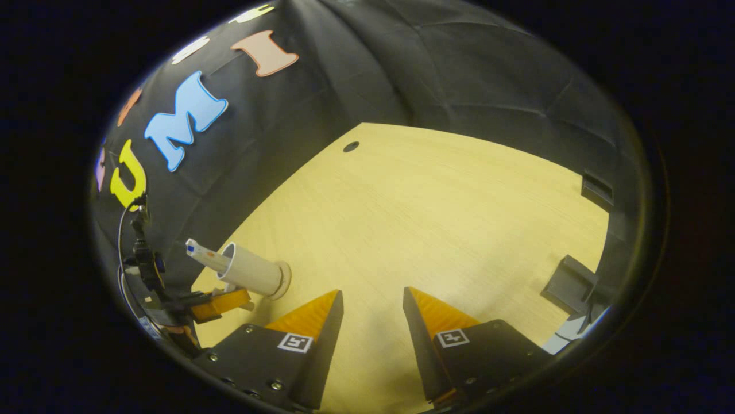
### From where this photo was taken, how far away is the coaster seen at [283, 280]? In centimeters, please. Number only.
29.9

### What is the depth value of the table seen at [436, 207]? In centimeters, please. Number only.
25.2

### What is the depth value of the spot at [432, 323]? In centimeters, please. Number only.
9.0

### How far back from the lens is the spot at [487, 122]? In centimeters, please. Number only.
35.9

